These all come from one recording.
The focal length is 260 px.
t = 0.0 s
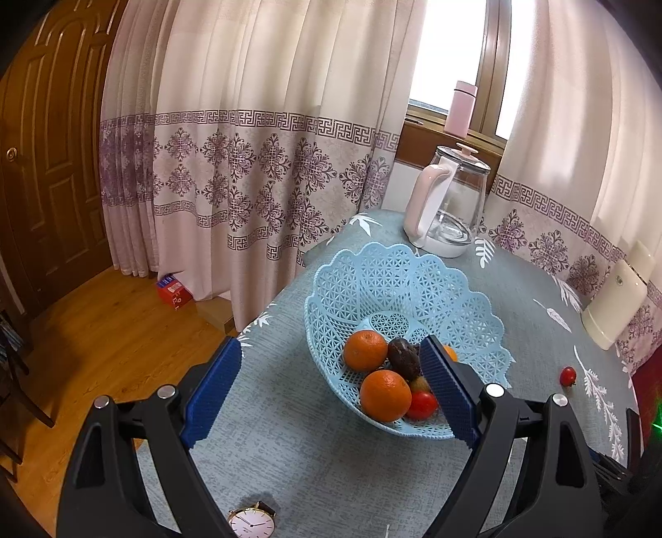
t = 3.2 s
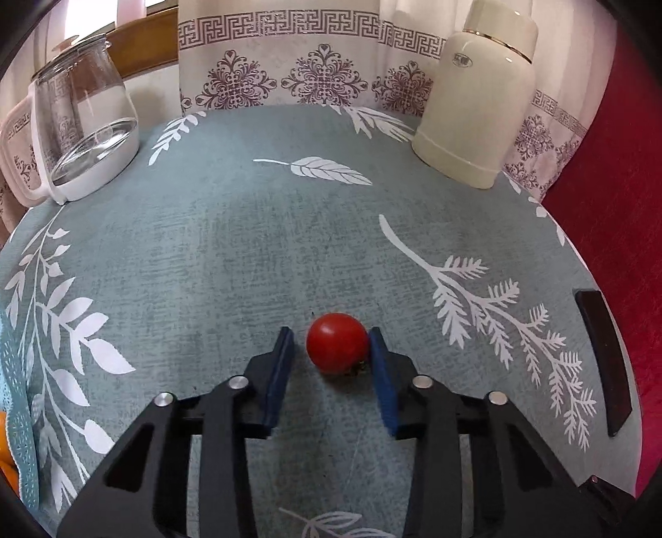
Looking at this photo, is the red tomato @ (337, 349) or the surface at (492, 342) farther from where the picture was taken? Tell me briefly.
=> The farther one is the surface at (492, 342).
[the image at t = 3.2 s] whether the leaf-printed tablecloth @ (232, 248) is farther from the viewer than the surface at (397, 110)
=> No.
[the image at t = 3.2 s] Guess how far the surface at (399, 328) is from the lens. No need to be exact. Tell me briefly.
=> Roughly 137 millimetres from the viewpoint.
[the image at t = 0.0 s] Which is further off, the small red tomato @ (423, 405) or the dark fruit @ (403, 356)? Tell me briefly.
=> The dark fruit is farther.
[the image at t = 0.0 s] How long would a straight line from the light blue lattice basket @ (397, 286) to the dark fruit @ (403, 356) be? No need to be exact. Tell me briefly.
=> That's roughly 114 millimetres.
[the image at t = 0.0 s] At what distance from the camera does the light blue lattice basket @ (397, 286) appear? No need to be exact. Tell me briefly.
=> Somewhere near 304 millimetres.
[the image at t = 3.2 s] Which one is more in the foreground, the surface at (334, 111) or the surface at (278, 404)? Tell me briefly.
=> The surface at (278, 404), I think.
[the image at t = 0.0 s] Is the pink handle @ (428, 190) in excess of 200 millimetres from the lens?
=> Yes.
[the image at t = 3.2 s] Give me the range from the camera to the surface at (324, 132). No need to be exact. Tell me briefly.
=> Roughly 276 millimetres from the viewpoint.
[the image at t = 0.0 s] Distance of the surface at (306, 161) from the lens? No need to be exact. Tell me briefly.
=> The surface at (306, 161) sits about 656 millimetres away.
